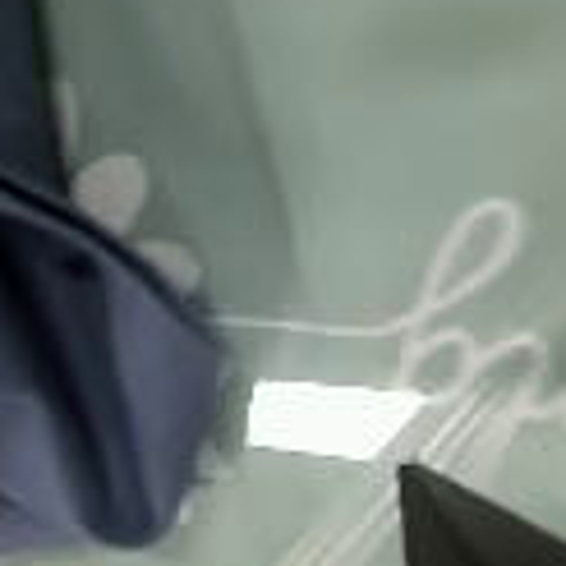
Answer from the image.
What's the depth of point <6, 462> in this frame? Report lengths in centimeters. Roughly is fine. 24 cm
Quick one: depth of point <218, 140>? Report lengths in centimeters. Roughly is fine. 19 cm
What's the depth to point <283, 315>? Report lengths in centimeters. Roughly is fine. 20 cm
